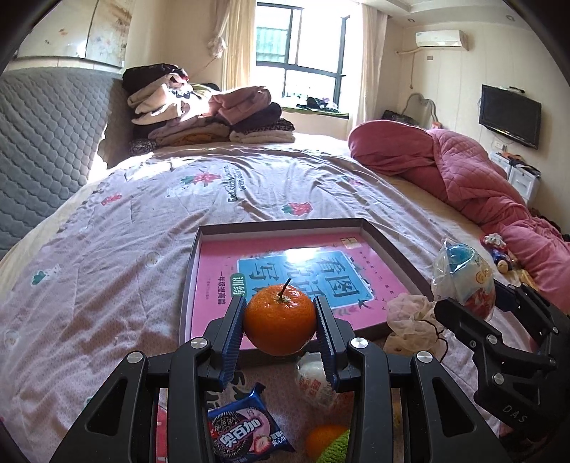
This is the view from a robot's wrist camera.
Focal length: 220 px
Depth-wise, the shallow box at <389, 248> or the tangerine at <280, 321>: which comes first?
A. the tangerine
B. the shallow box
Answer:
A
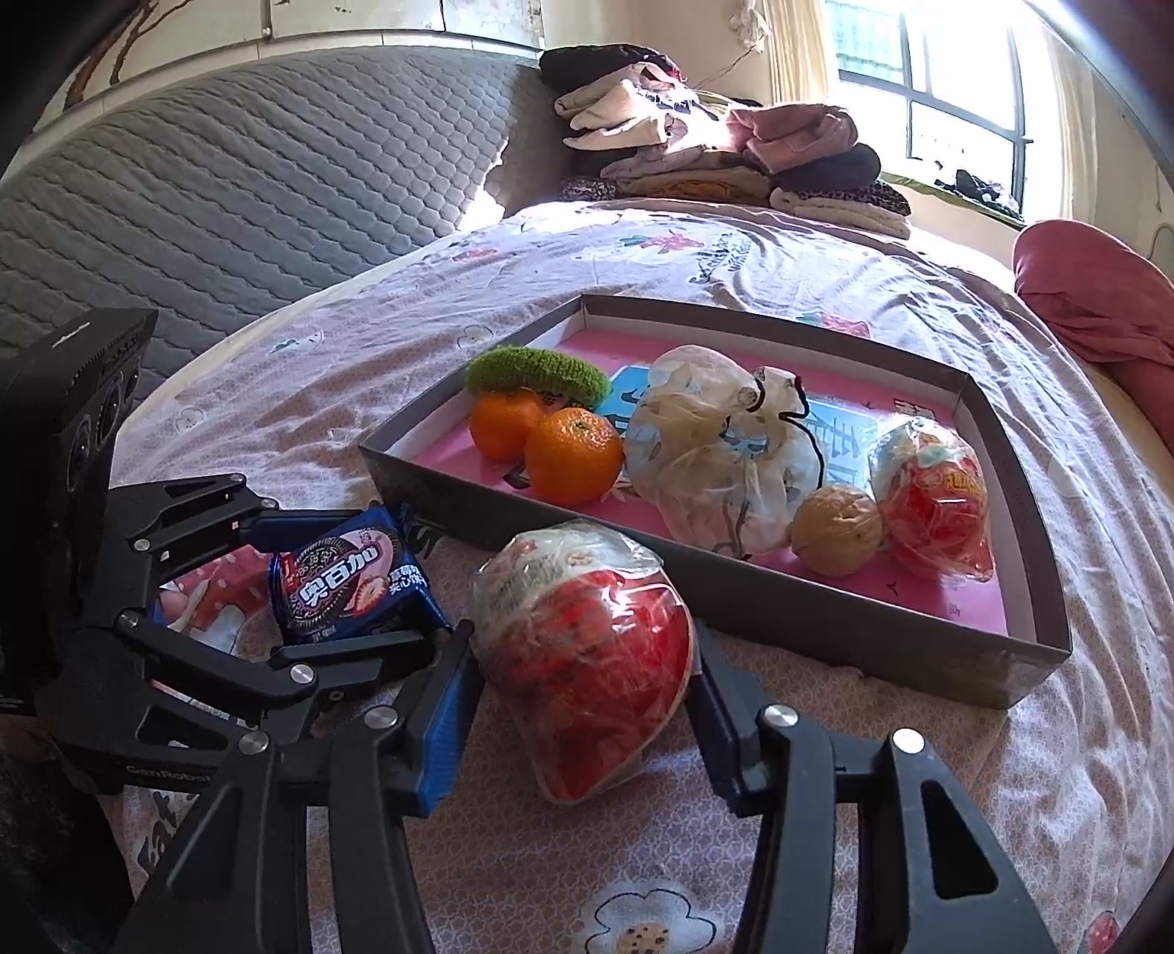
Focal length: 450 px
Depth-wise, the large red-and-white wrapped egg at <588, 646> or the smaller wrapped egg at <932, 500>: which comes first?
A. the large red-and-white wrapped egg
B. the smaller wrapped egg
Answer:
A
